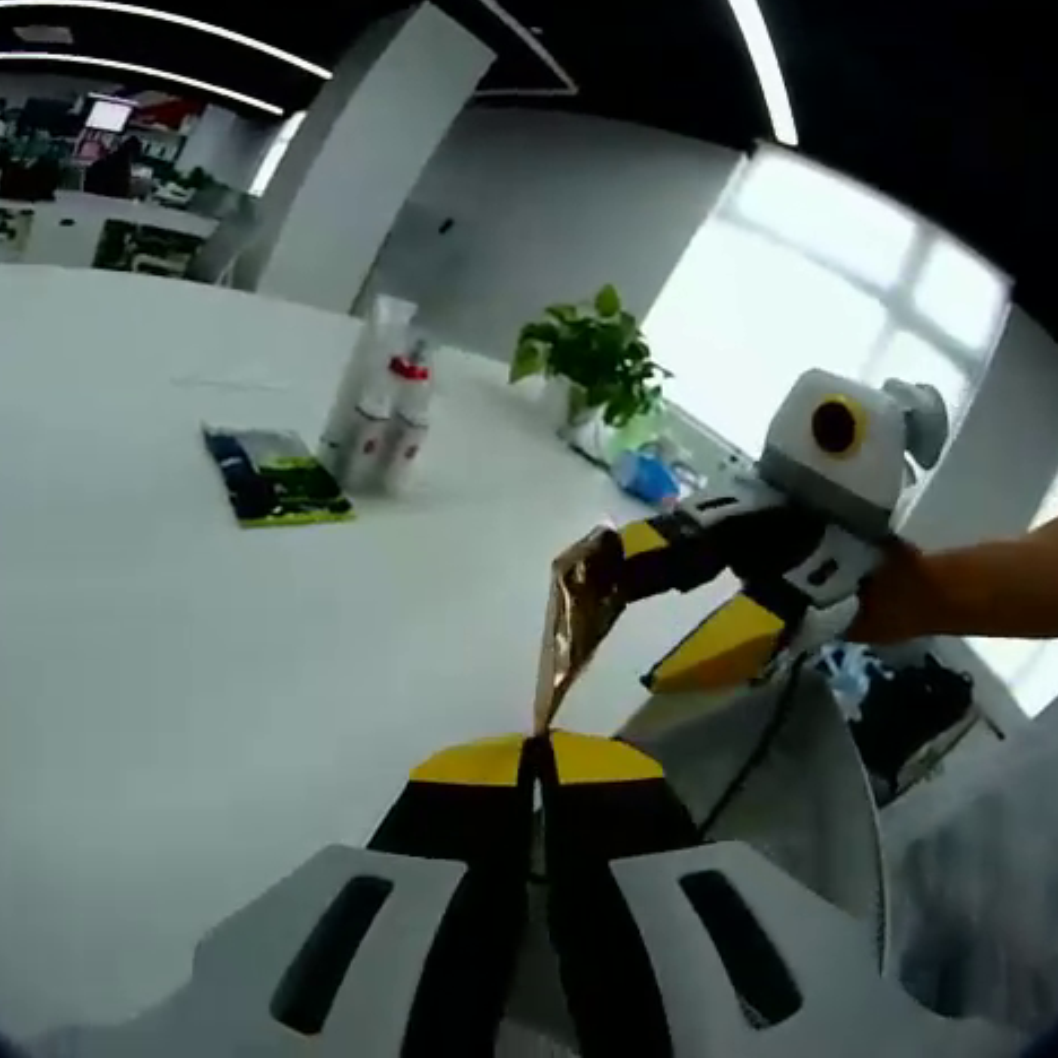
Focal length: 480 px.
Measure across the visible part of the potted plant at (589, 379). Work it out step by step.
True size ≈ 35.4 cm
Opposite edges: (550, 309), (617, 427)
Size in pixels = √((617 - 550)² + (427 - 309)²) = 136 px
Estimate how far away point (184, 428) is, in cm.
37.5
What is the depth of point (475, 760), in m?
0.092
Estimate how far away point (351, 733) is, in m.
0.233
